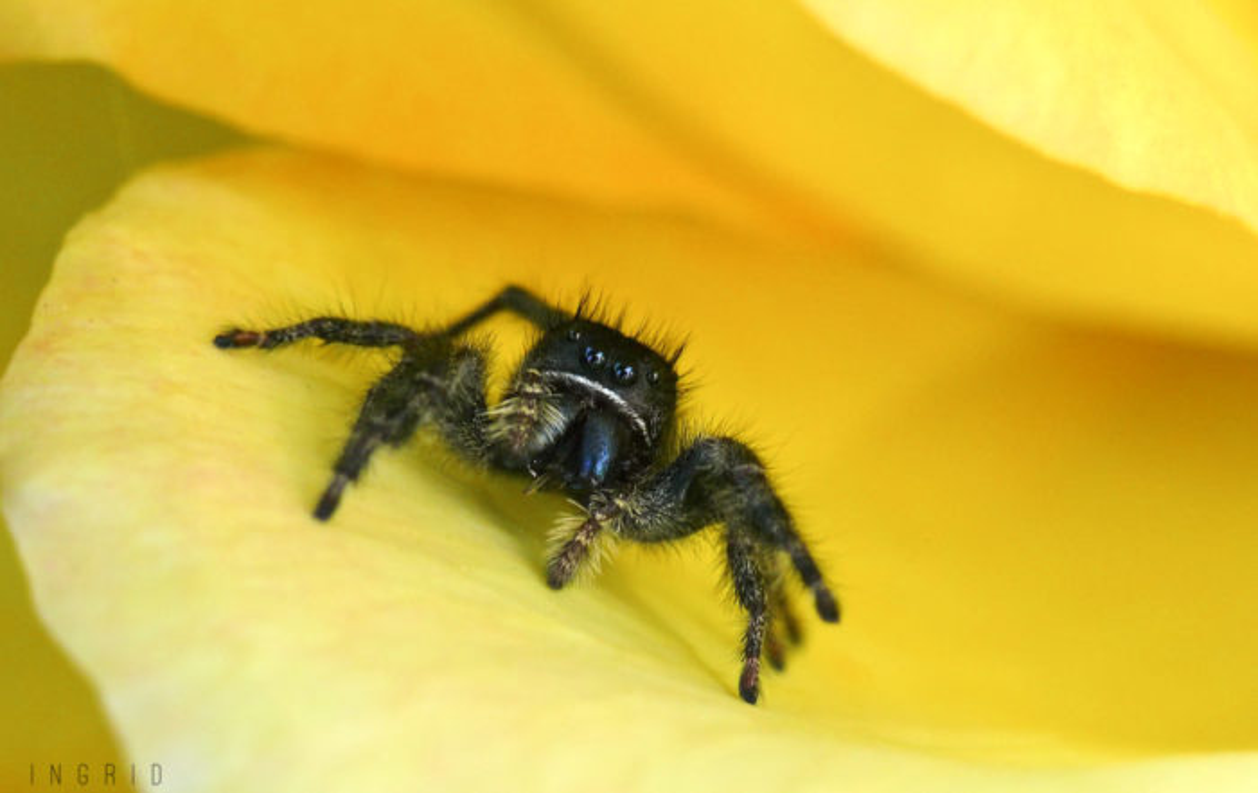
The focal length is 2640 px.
What is the true 3D distance from the jumping spider at [581, 448] to the point at [137, 222]? No need to be exact. Don't use digits.
Twelve millimetres.
From this vantage point, how far off is the jumping spider? No need to be exact. Don't use digits.
Fifty-seven millimetres.
Depth estimate for the point at [823, 491], please. No need to be exact. Don't use digits.
Fifty-five millimetres.
Tell me how far into the scene the point at [327, 606] sits, measured from the camera. No need to be exact. Don't use digits.
Forty millimetres.
quick q: the point at [1156, 680] under 20 millimetres from the cam? Answer yes or no.
No.
Estimate how far from the lens the point at [137, 222] is. No need to be exact. Don't use digits.
Fifty millimetres.
